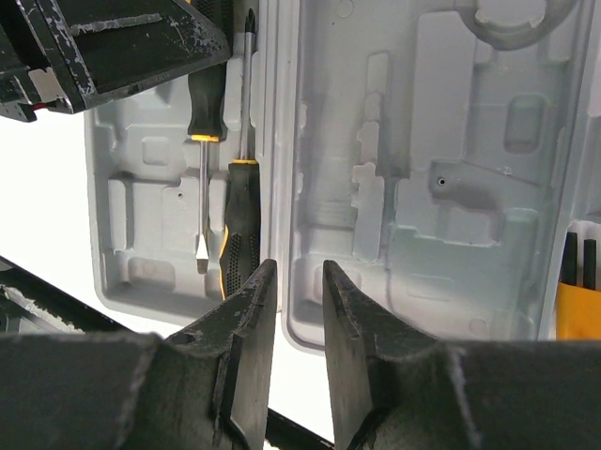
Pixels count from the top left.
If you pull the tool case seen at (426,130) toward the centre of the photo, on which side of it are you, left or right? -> left
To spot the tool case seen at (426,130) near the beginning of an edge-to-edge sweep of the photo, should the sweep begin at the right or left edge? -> right
